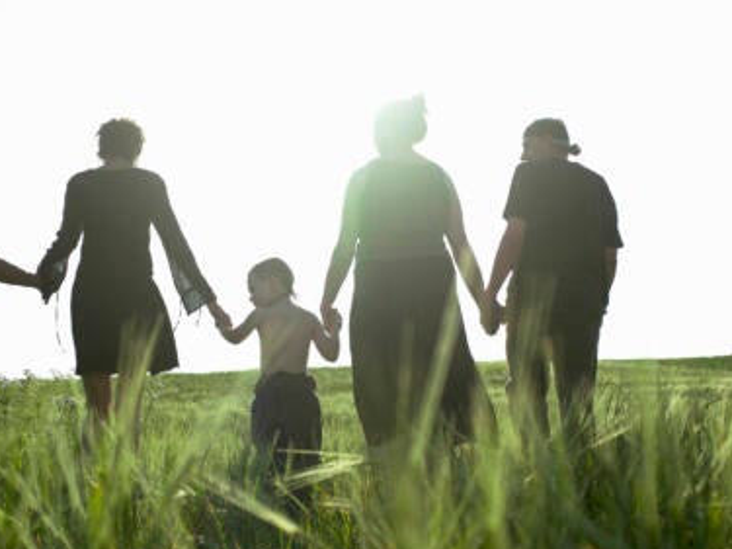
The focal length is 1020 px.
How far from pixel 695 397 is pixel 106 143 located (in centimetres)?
349

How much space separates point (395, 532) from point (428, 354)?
3590 mm

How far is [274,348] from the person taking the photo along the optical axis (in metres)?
5.79

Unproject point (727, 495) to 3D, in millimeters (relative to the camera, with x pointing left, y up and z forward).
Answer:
(-742, -457, 2180)

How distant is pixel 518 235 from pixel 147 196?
6.85 feet

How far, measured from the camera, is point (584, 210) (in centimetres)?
594

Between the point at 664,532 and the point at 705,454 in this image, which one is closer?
the point at 664,532

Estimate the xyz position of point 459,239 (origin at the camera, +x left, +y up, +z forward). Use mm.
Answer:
(-472, 178, 5268)

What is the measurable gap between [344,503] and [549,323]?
3.59 m

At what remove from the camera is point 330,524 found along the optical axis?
11.0ft

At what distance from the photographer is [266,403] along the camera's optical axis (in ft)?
18.8

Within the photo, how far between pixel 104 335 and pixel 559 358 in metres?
2.59

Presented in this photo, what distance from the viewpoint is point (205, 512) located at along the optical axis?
14.6ft

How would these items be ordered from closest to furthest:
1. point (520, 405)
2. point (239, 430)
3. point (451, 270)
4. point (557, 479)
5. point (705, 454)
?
point (557, 479), point (520, 405), point (705, 454), point (451, 270), point (239, 430)

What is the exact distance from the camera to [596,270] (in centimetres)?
602

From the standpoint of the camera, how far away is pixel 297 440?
5.70m

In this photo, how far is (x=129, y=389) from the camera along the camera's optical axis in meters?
2.01

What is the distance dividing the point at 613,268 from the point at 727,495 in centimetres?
413

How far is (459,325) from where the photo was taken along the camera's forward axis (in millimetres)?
5198

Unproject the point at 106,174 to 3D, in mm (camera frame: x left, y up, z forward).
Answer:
(1465, 565, 5644)

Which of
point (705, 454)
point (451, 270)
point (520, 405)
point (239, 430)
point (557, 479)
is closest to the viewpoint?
point (557, 479)

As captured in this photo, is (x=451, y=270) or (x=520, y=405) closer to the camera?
(x=520, y=405)

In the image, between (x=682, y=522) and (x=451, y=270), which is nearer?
(x=682, y=522)
